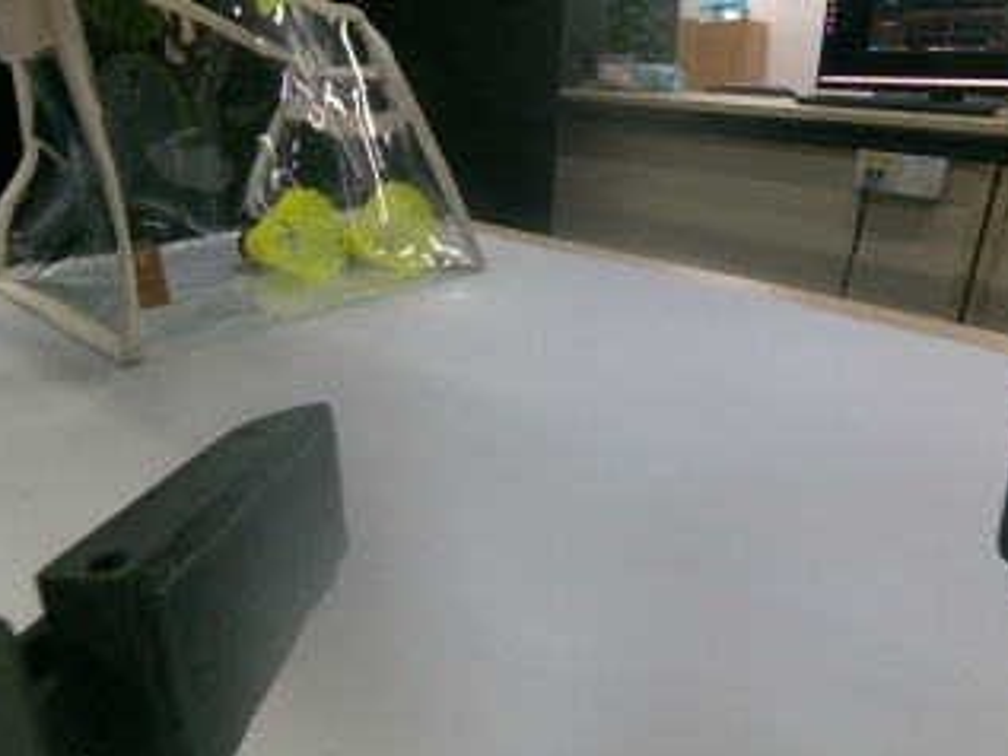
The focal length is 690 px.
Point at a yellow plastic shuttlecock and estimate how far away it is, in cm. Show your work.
Position in the image: (294, 239)
Endpoints: (276, 268), (335, 209)
Size in pixels = √((335 − 276)² + (268 − 209)²) = 83 px
Real size ≈ 5.4 cm
Distance from the camera = focal length × real size ÷ size in pixels = 690 × 5.4 ÷ 83 = 44.9 cm
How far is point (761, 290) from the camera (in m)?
0.574
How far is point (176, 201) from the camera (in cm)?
38.5
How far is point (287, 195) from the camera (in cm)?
42.7
